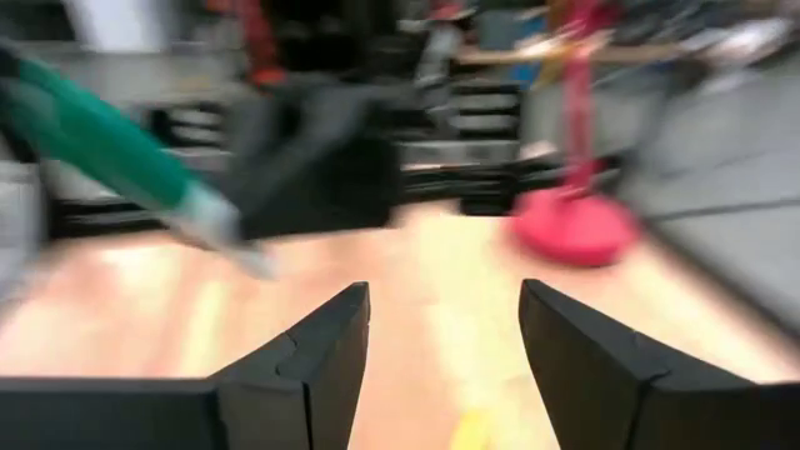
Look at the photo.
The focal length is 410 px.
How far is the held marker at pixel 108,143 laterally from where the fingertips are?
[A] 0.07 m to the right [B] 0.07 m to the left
B
